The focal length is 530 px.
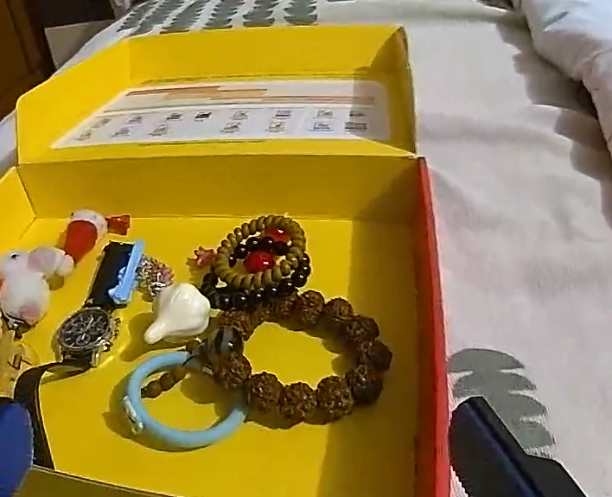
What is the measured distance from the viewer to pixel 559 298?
0.320 meters

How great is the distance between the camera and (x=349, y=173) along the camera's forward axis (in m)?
0.369

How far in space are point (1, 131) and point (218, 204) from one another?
0.354m

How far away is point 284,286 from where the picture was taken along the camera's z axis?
29.7cm

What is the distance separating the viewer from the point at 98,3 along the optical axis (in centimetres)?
139.8

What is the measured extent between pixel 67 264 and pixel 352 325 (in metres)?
0.191

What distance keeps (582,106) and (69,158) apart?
50.3cm

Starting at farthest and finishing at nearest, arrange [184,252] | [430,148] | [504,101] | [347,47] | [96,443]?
[347,47] > [504,101] > [430,148] > [184,252] > [96,443]

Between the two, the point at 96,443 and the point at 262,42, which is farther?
the point at 262,42

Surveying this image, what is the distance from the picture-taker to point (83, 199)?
0.409 metres

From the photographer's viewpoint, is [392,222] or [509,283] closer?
[509,283]

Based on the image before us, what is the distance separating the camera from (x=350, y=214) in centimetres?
38.6

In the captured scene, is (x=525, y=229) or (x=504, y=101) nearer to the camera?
(x=525, y=229)

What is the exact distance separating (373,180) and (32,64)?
1.644 meters

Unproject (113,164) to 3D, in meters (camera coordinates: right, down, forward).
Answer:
(-0.146, -0.065, 0.387)

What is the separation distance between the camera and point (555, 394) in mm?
265

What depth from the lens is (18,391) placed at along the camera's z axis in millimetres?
236

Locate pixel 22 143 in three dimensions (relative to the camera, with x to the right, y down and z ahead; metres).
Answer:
(-0.234, -0.089, 0.397)

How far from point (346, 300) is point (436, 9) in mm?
577

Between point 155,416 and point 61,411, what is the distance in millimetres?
57

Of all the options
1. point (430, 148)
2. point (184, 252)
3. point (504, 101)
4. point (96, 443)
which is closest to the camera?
point (96, 443)

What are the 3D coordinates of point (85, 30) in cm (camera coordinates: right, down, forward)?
(-67.3, -68.9, 147.4)

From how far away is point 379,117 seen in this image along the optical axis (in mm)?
424
